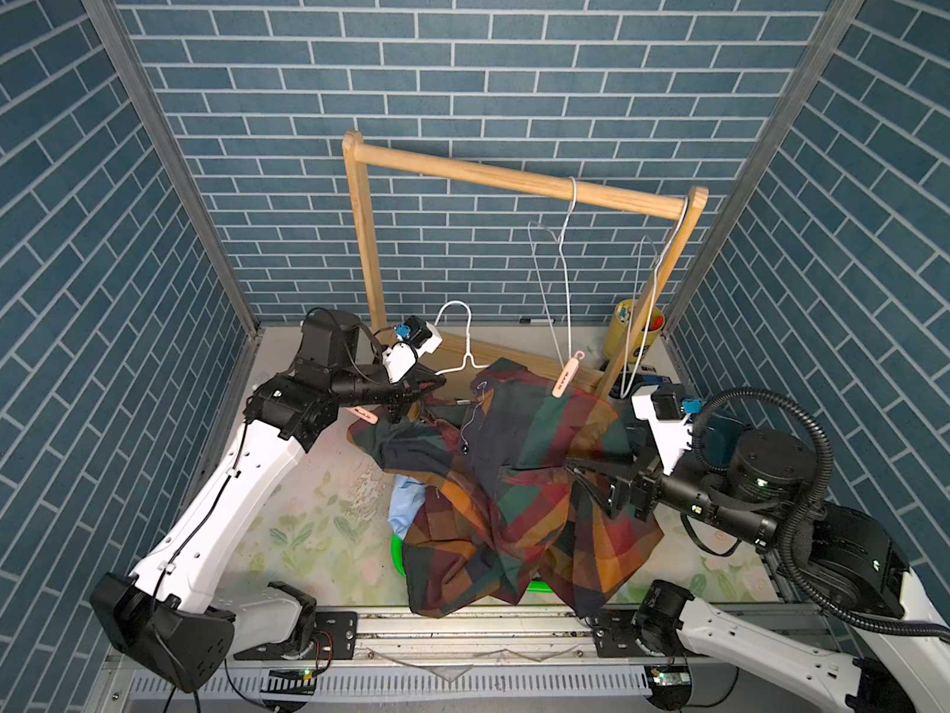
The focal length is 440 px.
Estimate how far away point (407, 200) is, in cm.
98.6
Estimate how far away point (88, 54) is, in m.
0.703
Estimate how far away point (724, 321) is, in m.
1.032
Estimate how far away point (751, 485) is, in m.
0.391
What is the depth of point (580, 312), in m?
1.243
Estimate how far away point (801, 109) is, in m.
0.815
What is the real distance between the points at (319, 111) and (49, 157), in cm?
43.4
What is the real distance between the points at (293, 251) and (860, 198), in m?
1.109
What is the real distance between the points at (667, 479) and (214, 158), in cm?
100.5
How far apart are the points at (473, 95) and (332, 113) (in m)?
0.273
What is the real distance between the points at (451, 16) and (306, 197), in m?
0.457
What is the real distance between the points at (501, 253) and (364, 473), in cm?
62.2
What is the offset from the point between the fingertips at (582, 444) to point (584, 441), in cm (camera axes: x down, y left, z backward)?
0.5, -1.7, -4.7
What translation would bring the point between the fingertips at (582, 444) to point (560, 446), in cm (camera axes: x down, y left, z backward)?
1.3, 1.4, -5.3
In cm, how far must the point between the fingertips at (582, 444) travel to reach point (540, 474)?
8.8
